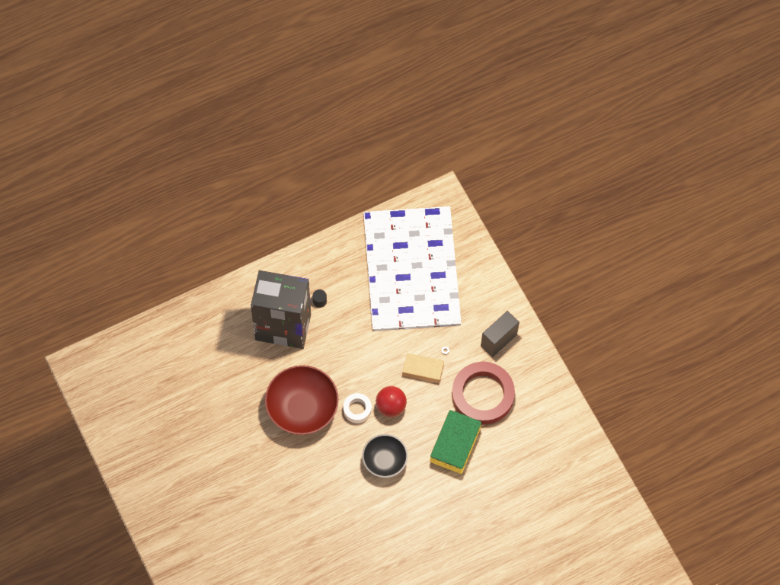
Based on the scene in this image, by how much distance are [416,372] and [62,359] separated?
0.654 metres

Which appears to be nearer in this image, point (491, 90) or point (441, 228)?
point (441, 228)

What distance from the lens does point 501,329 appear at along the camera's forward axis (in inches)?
151.51

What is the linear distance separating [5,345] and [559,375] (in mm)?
1495

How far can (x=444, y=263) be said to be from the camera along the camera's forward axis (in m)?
3.960

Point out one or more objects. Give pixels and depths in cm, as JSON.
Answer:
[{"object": "box", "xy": [281, 309], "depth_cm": 374.5}]

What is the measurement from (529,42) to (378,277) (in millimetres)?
1355

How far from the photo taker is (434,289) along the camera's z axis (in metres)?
3.938

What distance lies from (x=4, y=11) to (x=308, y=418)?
1772mm

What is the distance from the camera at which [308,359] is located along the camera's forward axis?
3.893m

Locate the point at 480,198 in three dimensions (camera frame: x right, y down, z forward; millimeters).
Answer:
(212, -221, 4950)

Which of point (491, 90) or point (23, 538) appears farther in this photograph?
point (491, 90)

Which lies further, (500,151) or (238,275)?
(500,151)

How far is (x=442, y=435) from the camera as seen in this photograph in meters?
3.801

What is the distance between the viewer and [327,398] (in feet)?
12.624

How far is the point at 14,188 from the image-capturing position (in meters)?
4.948

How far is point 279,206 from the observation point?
194.36 inches

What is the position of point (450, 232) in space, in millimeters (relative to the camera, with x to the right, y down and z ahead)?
(115, -113, 3985)
